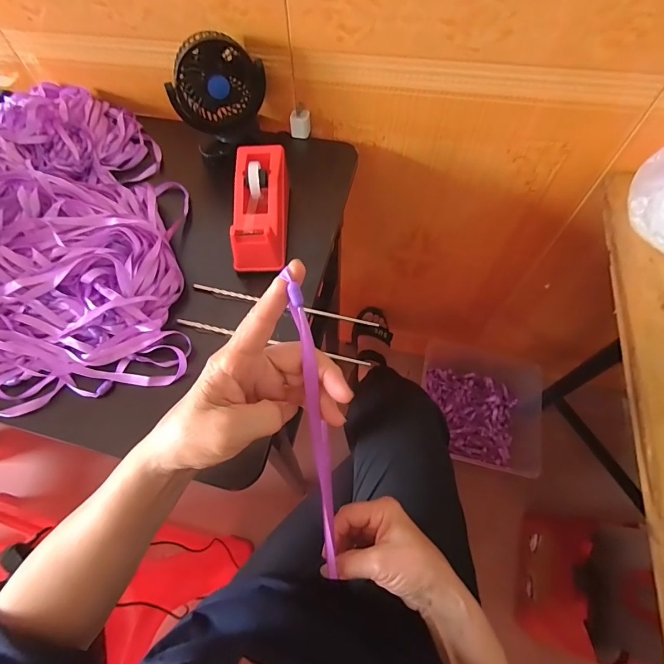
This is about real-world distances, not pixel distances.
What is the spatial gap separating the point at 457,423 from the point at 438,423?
23.67 inches

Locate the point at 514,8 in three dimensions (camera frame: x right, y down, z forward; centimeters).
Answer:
(20.0, -35.7, 43.0)

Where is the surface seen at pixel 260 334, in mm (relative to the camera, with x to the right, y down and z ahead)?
(-47, 1, 251)

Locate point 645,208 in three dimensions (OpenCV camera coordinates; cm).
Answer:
(38.6, -15.3, 49.3)

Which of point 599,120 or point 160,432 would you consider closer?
point 160,432

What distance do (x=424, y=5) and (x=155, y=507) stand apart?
57.6 centimetres

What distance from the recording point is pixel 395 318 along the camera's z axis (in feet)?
3.611

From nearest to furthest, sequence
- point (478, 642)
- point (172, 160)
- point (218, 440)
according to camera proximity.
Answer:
point (218, 440) < point (478, 642) < point (172, 160)

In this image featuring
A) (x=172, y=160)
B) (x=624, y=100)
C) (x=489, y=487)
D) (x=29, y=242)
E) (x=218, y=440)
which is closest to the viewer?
(x=218, y=440)

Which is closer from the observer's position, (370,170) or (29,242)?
(29,242)

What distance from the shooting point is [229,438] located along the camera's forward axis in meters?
0.243

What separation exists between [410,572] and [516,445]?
88.9cm

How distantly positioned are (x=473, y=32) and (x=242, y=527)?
1.137 metres

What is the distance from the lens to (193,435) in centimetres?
24.2

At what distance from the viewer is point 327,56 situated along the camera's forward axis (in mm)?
507

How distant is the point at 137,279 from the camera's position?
42.2 centimetres

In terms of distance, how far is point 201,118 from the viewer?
0.532 metres

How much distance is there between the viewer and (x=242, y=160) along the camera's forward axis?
46.6 centimetres

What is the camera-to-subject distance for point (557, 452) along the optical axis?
1.297 m

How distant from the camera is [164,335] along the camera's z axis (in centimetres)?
41.3

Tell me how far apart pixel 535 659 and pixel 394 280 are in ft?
2.990

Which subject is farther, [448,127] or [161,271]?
[448,127]

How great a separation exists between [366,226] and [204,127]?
0.349 m
